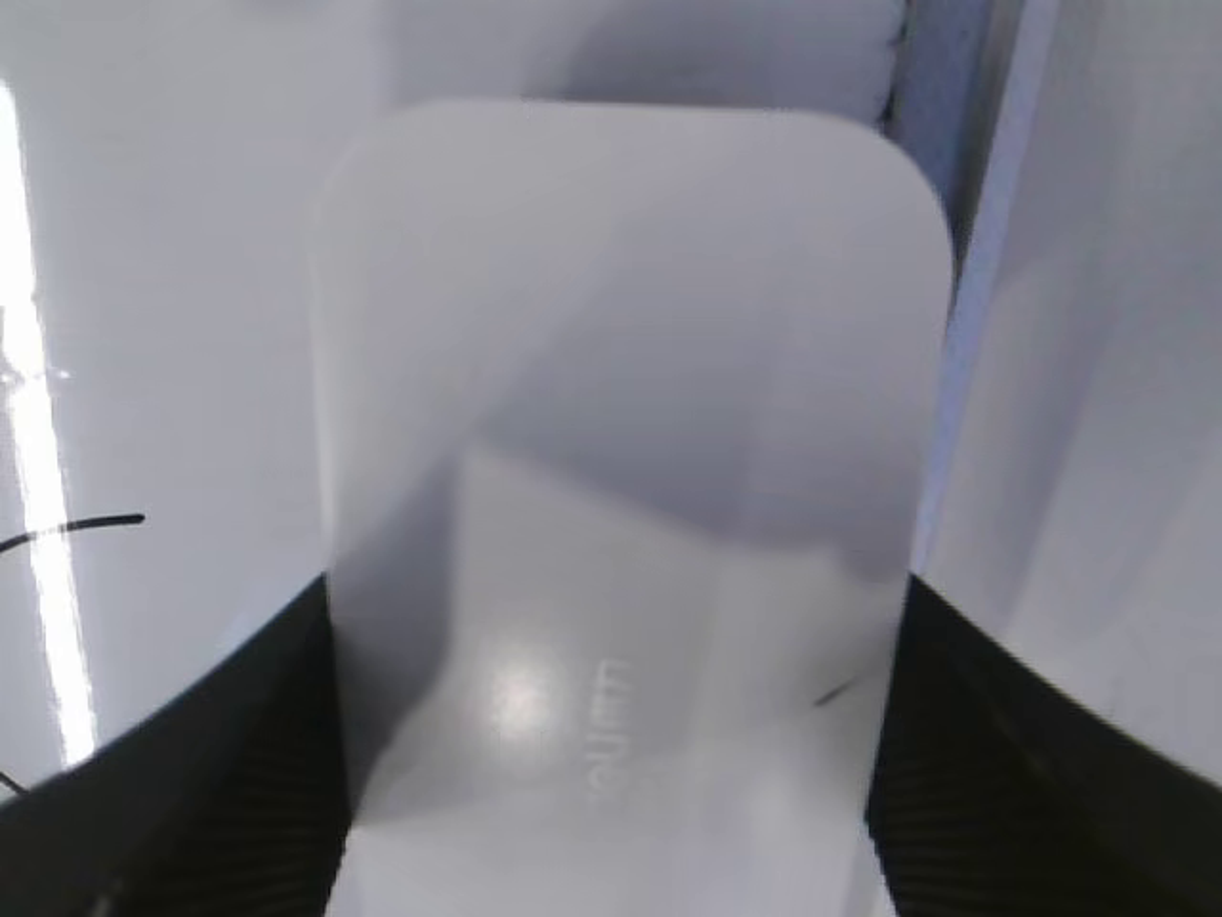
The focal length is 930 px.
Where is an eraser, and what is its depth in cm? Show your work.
Location: (631, 480)
Opposite edges: (327, 508), (915, 508)
Span in pixels = 915 - 327 = 588 px
Actual span ≈ 6.0 cm
Depth = focal length * actual span / span in pixels = 930 * 6.0 / 588 = 9.5 cm
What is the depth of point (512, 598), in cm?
9.8
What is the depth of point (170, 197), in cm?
13.1
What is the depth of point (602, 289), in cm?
8.9
